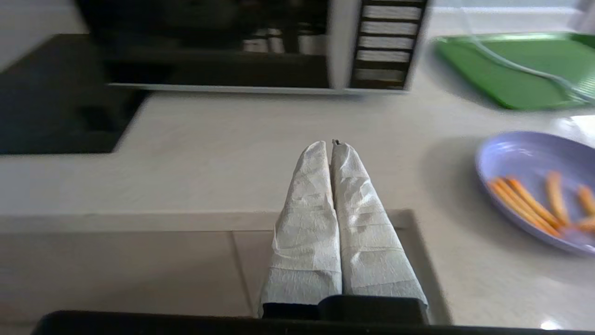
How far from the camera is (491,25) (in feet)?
2.345

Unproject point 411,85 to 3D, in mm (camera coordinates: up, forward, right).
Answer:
(149, 535, 201)

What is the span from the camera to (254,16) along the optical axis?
0.402 meters

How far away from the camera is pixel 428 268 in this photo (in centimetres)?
31.1

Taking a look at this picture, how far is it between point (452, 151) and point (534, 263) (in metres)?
0.170

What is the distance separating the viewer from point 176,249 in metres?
0.387

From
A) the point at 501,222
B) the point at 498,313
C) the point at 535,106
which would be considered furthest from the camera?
the point at 535,106

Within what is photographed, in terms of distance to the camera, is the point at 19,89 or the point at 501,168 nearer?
the point at 501,168

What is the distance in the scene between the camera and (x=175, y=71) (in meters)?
0.464

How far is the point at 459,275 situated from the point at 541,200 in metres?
0.154

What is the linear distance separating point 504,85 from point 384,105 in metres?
0.250

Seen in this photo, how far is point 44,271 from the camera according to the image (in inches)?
16.69

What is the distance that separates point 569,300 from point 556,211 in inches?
3.98

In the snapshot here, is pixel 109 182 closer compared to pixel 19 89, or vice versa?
pixel 109 182

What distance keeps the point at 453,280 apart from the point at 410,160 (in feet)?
0.545

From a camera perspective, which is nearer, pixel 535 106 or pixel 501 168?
pixel 501 168

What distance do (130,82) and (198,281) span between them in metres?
0.332

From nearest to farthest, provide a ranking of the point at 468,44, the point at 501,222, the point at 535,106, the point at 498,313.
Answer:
the point at 498,313
the point at 501,222
the point at 535,106
the point at 468,44

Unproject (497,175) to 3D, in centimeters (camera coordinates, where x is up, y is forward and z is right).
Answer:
(-0.8, 38.2, 25.4)

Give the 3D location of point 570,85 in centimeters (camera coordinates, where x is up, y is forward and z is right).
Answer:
(15.3, 54.5, 49.6)

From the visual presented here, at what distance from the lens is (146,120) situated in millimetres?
467

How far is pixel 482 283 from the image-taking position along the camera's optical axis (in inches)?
11.65

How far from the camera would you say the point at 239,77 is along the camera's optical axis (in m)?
0.466
